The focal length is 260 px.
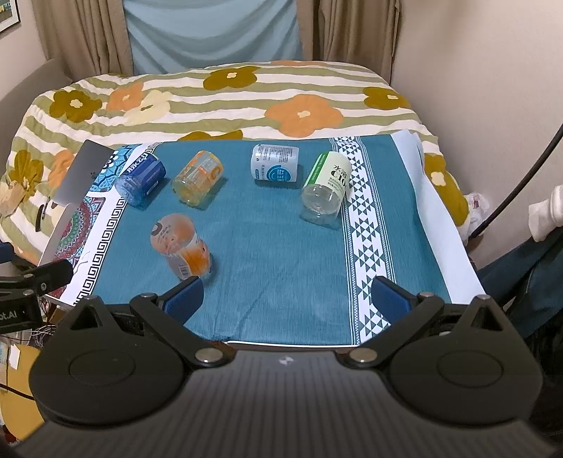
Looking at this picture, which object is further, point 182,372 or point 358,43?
point 358,43

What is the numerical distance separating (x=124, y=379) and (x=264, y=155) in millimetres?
395

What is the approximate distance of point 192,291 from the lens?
11.6cm

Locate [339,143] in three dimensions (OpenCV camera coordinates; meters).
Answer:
(0.112, -0.149, 0.522)

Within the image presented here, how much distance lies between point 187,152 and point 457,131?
96.4 centimetres

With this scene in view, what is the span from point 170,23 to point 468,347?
6.029ft

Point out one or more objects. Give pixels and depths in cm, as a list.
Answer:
- orange cup (179, 244): 28.3 cm

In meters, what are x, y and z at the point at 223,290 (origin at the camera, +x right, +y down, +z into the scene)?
(-0.083, 0.100, 0.336)

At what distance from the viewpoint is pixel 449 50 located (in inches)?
29.48

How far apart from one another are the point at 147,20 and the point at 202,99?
0.893 m

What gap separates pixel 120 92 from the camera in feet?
3.642

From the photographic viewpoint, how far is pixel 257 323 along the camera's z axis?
307 mm

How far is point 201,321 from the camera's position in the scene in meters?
0.308

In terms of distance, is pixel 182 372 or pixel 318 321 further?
pixel 318 321

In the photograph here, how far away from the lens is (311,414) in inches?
1.51

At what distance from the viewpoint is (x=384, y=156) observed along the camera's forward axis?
49.5cm

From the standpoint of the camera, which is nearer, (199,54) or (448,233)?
(448,233)

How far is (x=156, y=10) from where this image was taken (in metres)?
1.089
